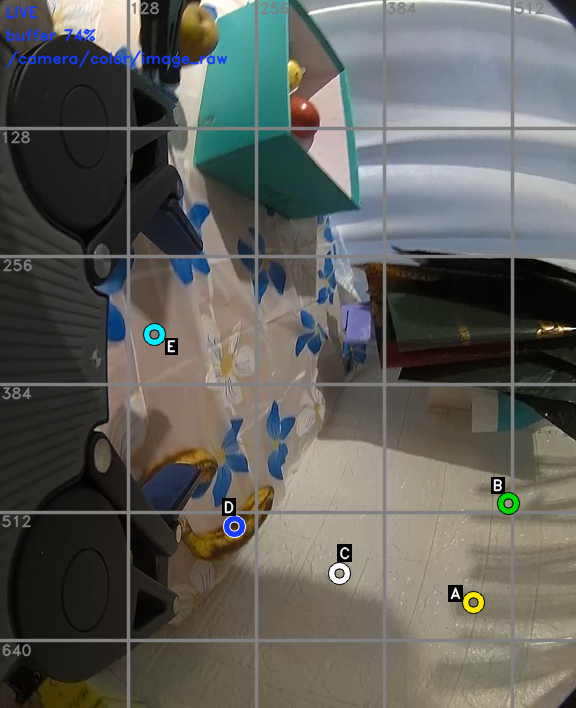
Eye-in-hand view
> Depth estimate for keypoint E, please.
About 25.9cm.
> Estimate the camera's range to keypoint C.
About 33.4cm.
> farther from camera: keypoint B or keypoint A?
Keypoint B.
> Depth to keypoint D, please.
About 33.4cm.
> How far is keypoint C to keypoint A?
About 16.9cm.
